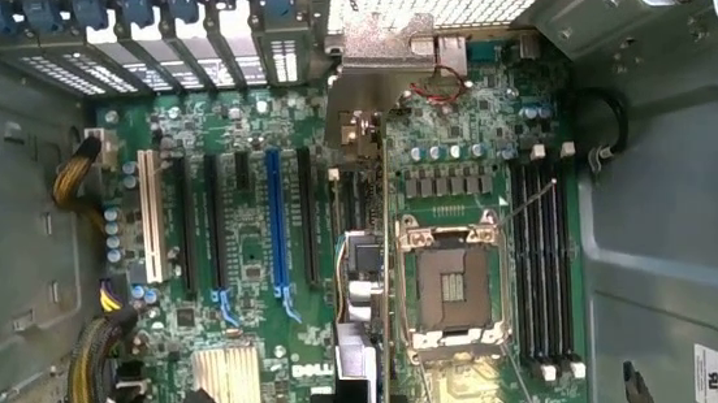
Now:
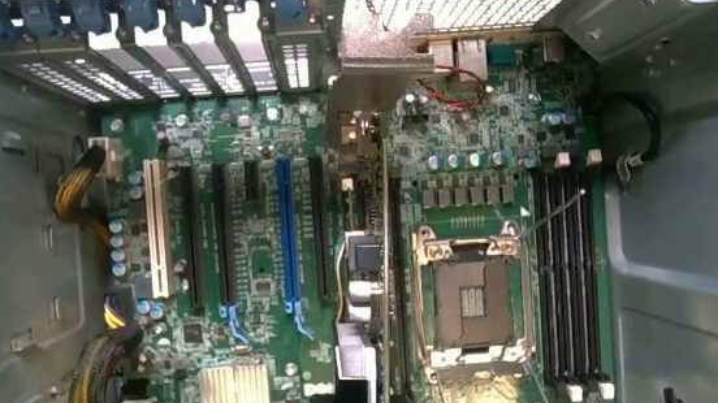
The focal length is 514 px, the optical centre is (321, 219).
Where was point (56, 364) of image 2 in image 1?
[55, 345]
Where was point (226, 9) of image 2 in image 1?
[218, 7]
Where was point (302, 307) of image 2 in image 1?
[290, 292]
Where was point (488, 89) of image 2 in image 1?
[468, 83]
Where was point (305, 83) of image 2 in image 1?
[293, 78]
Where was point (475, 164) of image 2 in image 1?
[455, 156]
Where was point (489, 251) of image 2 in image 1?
[469, 239]
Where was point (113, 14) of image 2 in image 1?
[111, 11]
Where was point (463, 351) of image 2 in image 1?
[444, 334]
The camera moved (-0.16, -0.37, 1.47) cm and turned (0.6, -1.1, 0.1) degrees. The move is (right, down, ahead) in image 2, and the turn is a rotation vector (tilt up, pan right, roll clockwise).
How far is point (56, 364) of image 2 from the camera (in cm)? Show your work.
Match in image 1: (55, 345)
Lens distortion: small
With the camera's turn undone = (55, 345) rotated by (-0.6, 1.1, -0.1) degrees = (67, 350)
Disparity in y = 350 − 364 = -14 px
Pixels from centre = 350 − 219 = 131 px
Depth = (focal length × move down − pixels from centre × move ahead) / disparity = (514 × (-0.37) − 131 × 1.47) / (-14) = (-190.18 − 192.57) / (-14) = -382.75 / (-14) = 27.3 cm
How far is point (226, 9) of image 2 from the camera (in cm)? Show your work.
Match in image 1: (218, 7)
Lens distortion: small
With the camera's turn undone = (218, 7) rotated by (-0.6, 1.1, -0.1) degrees = (228, 14)
Disparity in y = 14 − 9 = 5 px, too small to triangulate
Estimated depth ≈ 22.0 cm
